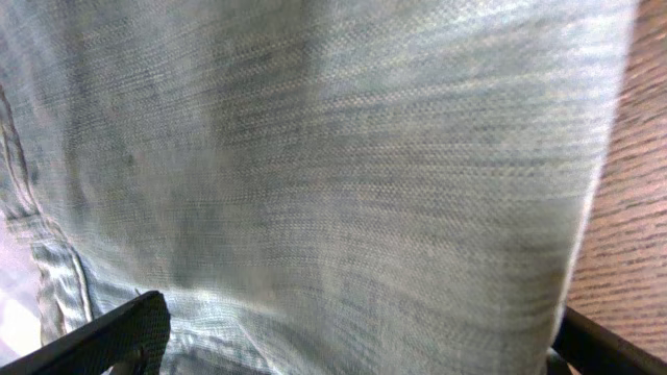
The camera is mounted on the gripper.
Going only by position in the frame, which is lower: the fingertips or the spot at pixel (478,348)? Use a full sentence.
The spot at pixel (478,348) is lower in the frame.
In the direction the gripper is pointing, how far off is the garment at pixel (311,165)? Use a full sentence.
Along where the gripper points, the separation between its tips and the garment is 25 millimetres.
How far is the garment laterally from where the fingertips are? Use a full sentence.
The left-right offset of the garment with respect to the end effector is 6 millimetres to the left.
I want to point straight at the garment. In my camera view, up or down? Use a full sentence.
For pointing at the garment, the required shift in the wrist image is up.
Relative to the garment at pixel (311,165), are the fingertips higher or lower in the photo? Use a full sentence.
In the photo, the fingertips appear lower than the garment at pixel (311,165).
